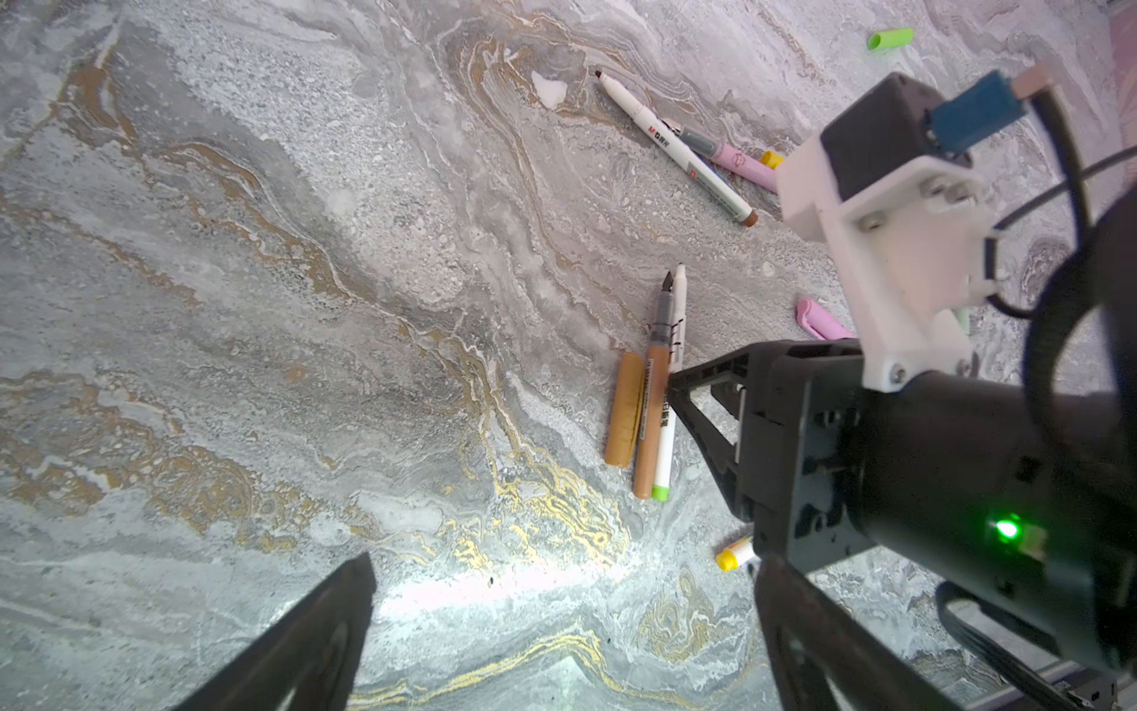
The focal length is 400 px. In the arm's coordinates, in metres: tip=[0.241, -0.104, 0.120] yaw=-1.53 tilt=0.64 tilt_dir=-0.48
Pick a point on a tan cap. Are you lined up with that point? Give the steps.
Tan cap: at (625, 409)
Where the gripper would land if lowered vertically: (481, 477)
Gap right in the image ≈ 0.075 m
Gap up in the image ≈ 0.030 m
Image right, in the arm's axes = (cos(yaw), sin(yaw)) = (cos(-1.53), sin(-1.53)) = (0.041, -0.999)
Image up, in the arm's axes = (-sin(yaw), cos(yaw)) = (0.999, 0.041)
Move = gap right * image right + gap up * image up = 0.075 * (0.041, -0.999) + 0.030 * (0.999, 0.041) = (0.033, -0.074) m
New position = tip + move = (0.241, -0.104) + (0.033, -0.074) = (0.274, -0.178) m
Length of the move = sqrt(0.033^2 + (-0.074)^2) = 0.081 m
Lined up (within 0.02 m)? 0.081 >= 0.02, so no
